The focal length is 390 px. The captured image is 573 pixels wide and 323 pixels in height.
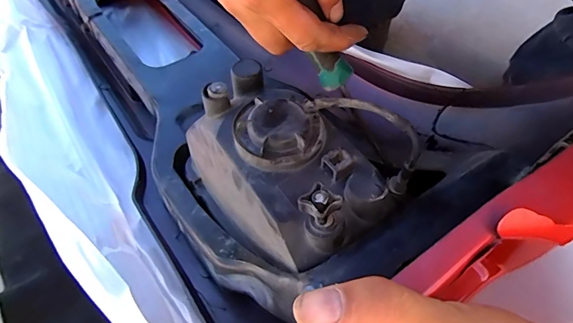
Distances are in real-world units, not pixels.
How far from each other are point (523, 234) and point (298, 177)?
133 millimetres

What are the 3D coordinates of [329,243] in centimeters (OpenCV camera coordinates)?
(2.6, 4.9, 23.5)

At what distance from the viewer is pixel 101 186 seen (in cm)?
47.0

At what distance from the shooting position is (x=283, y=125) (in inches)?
10.45

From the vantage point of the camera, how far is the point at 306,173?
0.868ft

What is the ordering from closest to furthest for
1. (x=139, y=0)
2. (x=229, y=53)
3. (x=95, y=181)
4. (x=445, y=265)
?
(x=445, y=265), (x=95, y=181), (x=229, y=53), (x=139, y=0)

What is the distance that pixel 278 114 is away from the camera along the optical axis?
0.273m

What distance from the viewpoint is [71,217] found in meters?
0.418

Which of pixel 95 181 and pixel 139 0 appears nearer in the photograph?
pixel 95 181

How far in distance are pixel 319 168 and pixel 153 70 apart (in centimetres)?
34.7

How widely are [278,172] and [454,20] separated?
0.564 m

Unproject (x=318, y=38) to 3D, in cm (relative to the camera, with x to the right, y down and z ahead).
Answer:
(2.0, -7.7, 24.3)

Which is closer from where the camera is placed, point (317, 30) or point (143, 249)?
point (317, 30)

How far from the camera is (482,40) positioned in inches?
25.07

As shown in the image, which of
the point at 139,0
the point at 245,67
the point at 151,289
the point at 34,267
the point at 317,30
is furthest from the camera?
the point at 139,0

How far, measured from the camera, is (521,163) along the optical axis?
0.272m

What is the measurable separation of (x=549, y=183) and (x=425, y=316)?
109mm

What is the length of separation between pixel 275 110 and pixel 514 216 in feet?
0.527

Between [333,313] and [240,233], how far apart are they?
0.692 feet

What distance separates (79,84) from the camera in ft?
1.970

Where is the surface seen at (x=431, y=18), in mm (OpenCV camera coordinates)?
(254, -252, 684)

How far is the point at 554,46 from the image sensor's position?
0.422 meters
